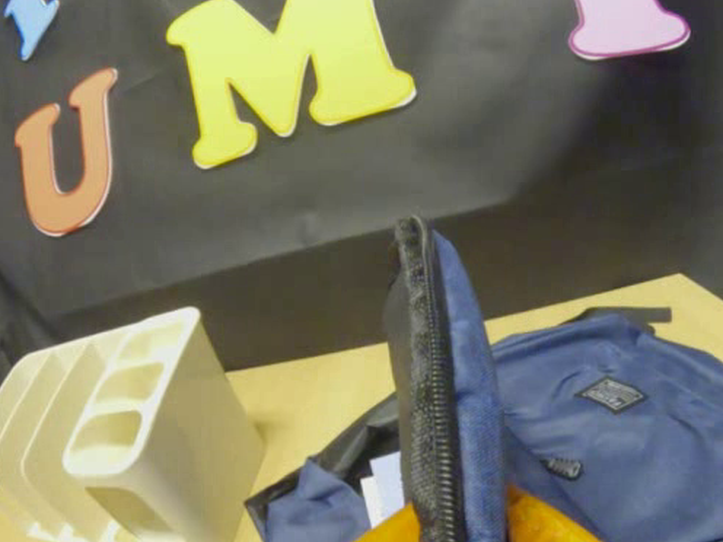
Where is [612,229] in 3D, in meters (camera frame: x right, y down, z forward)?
(0.341, -0.069, 0.571)

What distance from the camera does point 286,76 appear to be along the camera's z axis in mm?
620

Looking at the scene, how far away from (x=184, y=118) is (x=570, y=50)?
1.906 feet

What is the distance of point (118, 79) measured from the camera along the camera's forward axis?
0.69 m

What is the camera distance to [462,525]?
0.10m

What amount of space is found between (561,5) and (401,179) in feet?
1.15

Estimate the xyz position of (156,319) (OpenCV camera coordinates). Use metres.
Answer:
(-0.241, 0.059, 0.501)

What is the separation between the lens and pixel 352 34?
1.897 feet

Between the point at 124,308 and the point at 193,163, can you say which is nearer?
the point at 193,163

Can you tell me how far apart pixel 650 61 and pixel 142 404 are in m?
0.71

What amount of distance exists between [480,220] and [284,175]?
28.8 centimetres

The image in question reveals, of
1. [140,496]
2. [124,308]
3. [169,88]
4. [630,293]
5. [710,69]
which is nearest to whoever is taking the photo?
[140,496]

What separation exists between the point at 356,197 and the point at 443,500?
56.7cm

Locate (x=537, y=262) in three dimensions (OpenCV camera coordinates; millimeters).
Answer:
(242, -14, 614)

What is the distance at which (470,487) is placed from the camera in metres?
0.10

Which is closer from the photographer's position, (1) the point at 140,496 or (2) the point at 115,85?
(1) the point at 140,496

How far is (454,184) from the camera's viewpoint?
597 mm

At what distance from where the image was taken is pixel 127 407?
364 mm

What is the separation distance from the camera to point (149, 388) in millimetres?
423

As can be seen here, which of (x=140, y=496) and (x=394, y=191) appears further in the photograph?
(x=394, y=191)

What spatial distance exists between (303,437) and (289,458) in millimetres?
41

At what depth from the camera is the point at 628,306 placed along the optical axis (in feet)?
1.87

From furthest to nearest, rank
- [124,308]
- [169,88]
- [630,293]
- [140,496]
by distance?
[124,308], [169,88], [630,293], [140,496]
